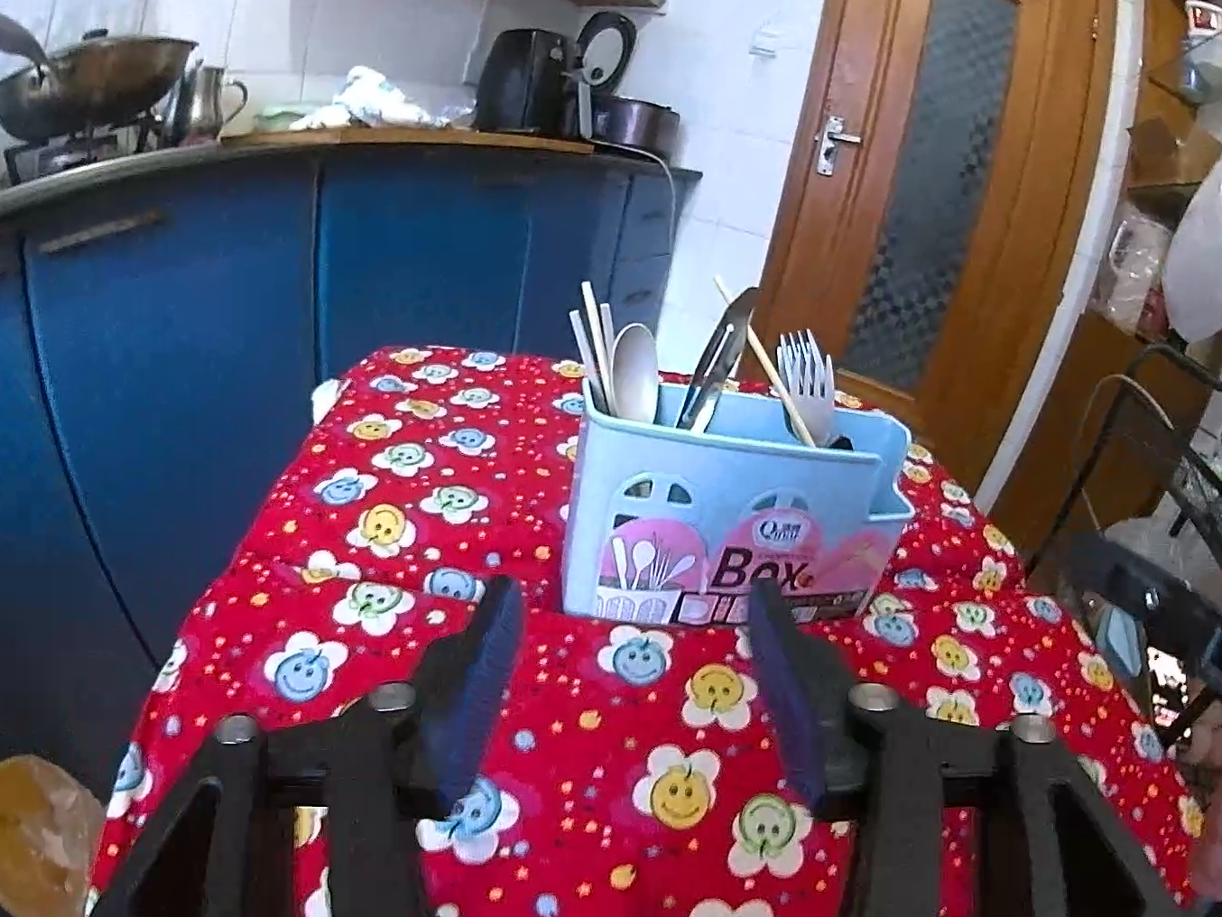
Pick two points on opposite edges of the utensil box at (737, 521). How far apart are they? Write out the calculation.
True span ≈ 12.7 cm
Edge pixels: (737, 392), (737, 622)
Span in the image = 622 - 392 = 230 px
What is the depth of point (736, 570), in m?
0.275
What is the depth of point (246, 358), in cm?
54.9
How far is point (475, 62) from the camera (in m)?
1.194
